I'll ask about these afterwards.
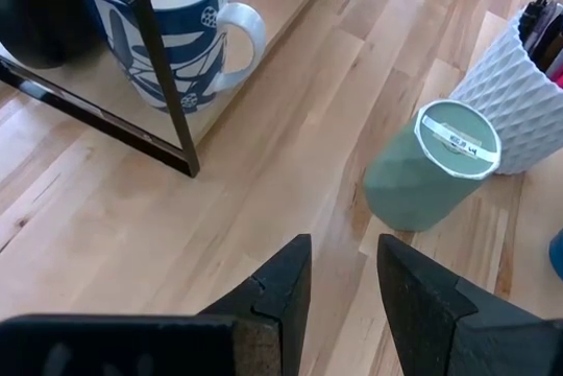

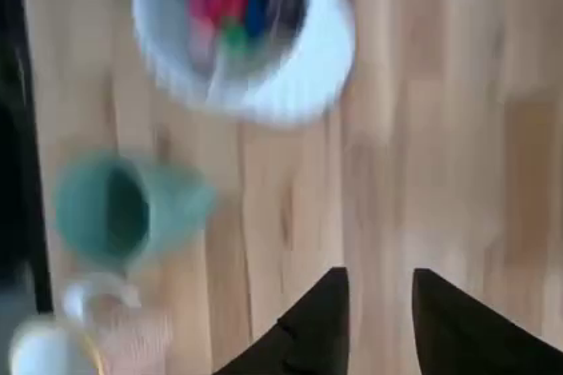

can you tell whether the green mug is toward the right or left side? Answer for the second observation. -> left
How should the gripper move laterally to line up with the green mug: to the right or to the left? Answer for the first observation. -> right
